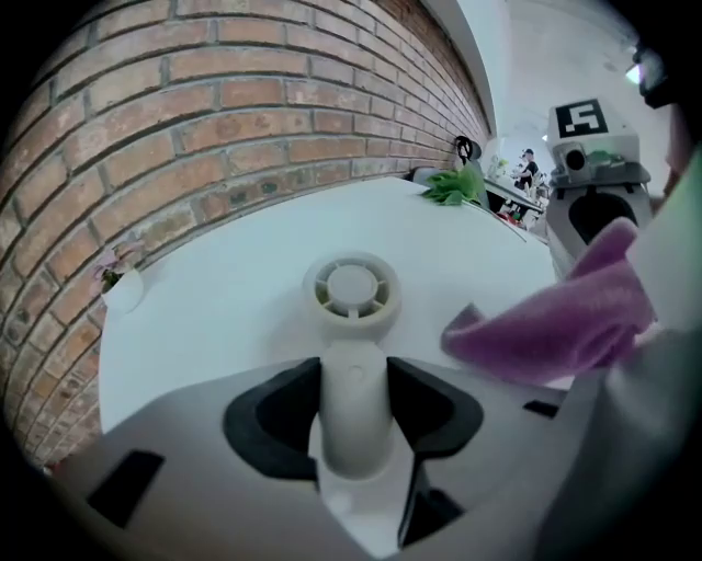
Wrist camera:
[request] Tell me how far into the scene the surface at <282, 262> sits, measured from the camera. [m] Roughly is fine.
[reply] 0.19 metres
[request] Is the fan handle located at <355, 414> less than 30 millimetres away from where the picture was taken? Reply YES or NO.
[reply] NO
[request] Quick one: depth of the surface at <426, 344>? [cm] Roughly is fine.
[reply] 13 centimetres
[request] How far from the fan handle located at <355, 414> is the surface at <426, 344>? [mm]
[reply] 85 millimetres
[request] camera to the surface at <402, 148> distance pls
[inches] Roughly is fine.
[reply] 19 inches
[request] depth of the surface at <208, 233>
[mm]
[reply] 228 millimetres
